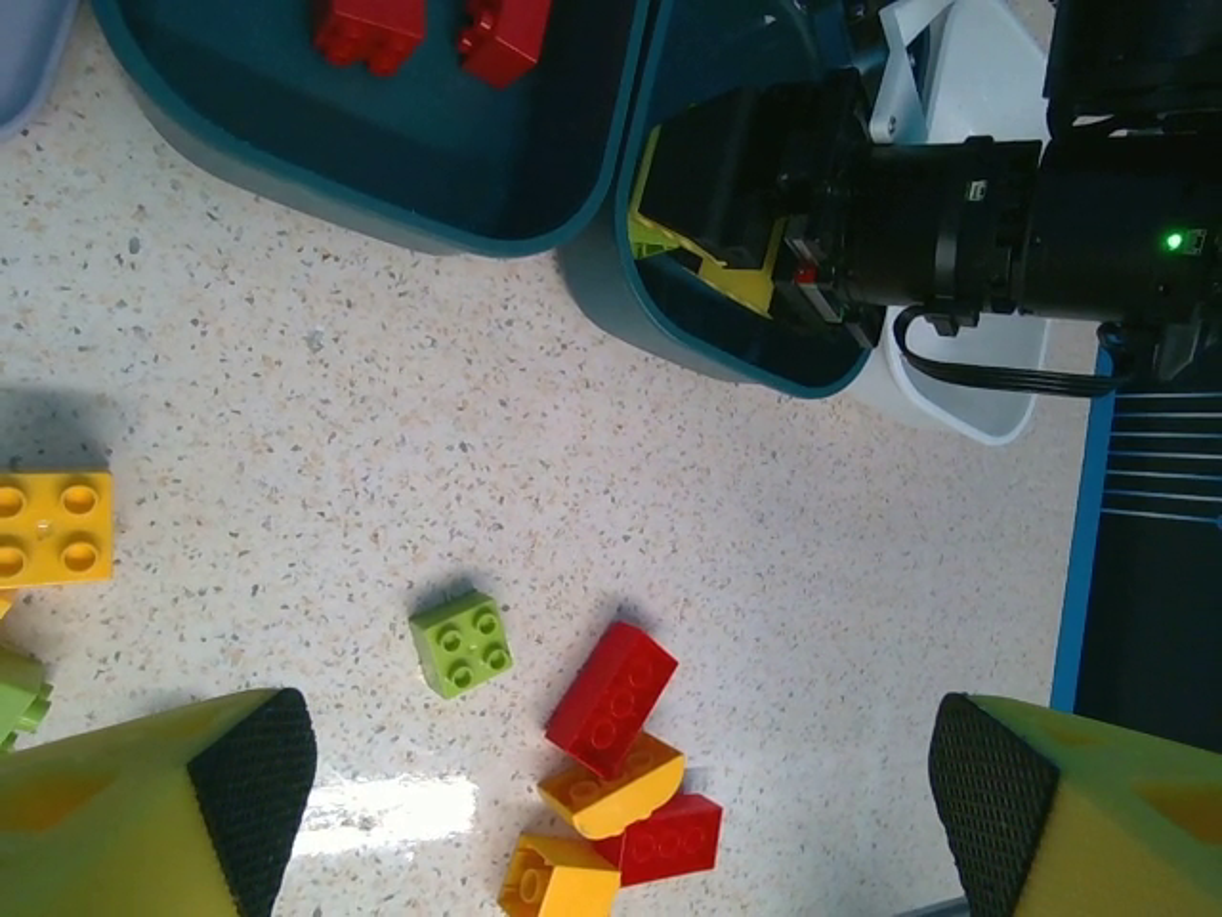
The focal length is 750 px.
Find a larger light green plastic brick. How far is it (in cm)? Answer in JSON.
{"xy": [461, 635], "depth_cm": 29.4}
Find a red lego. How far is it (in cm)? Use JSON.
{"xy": [613, 696], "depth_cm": 34.0}
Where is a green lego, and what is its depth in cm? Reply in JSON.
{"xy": [23, 688], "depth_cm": 20.8}
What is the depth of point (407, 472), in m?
0.301
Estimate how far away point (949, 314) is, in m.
0.252
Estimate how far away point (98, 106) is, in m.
0.237
